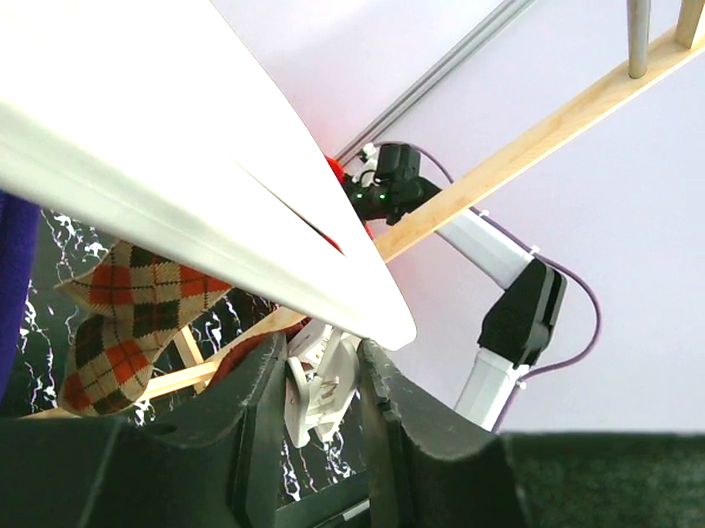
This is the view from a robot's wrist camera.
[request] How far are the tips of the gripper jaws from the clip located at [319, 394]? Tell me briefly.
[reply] The distance separating the clip located at [319, 394] from the fingertips is 0.6 inches.
